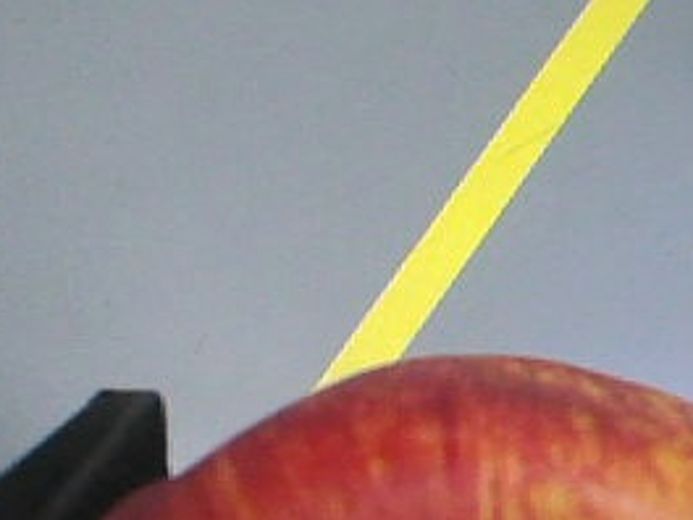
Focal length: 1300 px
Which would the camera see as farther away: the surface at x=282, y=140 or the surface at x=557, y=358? the surface at x=282, y=140
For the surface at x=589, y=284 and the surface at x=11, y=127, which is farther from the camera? the surface at x=11, y=127
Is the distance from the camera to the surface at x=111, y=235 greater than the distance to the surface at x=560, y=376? yes
